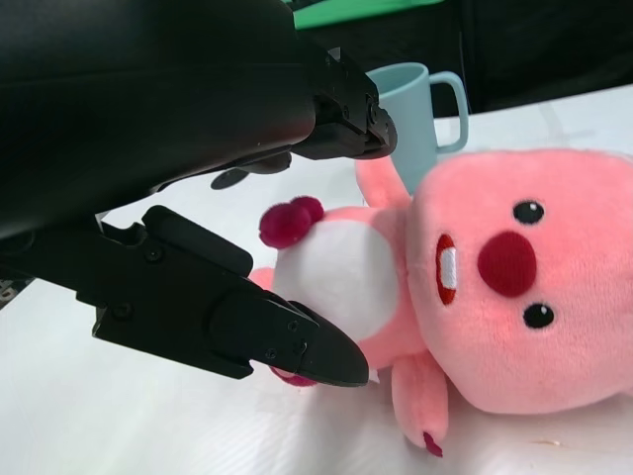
From the viewpoint of this photo, pixel (268, 399) is 8.6in away.
Depth-wise, of pixel (112, 93) and pixel (42, 332), the nearer is pixel (112, 93).
Looking through the camera, pixel (146, 23) is about 2.4in away.
